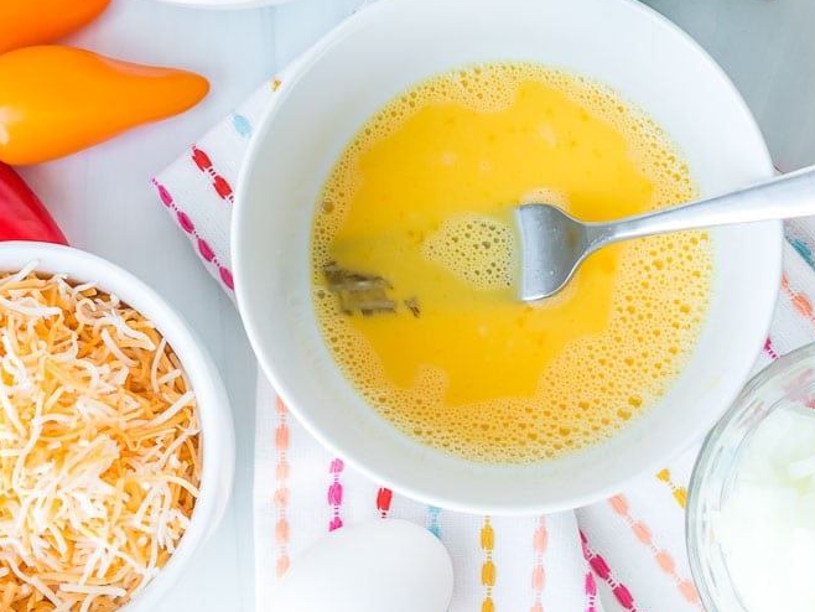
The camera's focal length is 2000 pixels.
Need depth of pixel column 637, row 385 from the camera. around 55.3 centimeters
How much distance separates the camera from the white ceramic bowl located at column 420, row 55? around 55.3 centimeters
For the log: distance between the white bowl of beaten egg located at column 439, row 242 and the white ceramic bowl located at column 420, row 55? around 5.2 centimeters
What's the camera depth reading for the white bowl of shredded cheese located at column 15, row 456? around 53.2 centimeters
